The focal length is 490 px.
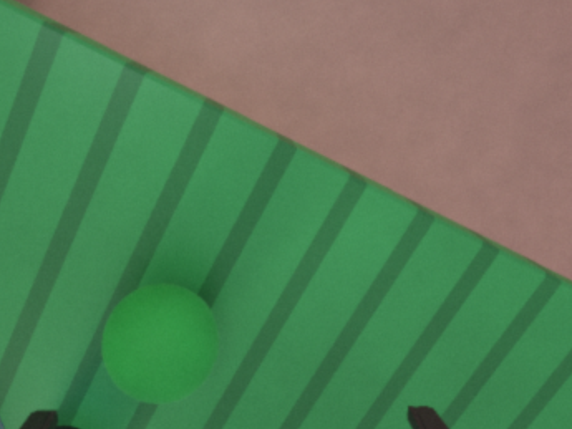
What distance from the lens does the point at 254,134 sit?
0.837 ft

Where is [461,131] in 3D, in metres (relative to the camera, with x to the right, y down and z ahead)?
(0.343, -0.166, 1.016)

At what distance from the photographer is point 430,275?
0.292m

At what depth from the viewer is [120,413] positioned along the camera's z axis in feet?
0.989

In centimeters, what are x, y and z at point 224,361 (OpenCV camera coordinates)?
(-3.7, 8.8, 29.7)

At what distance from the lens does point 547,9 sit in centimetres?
95.7

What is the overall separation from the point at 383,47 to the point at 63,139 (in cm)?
81.0

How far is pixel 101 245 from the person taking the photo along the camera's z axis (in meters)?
0.266

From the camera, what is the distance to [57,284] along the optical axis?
27.0cm

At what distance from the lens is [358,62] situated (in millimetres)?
950

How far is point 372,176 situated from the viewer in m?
1.026
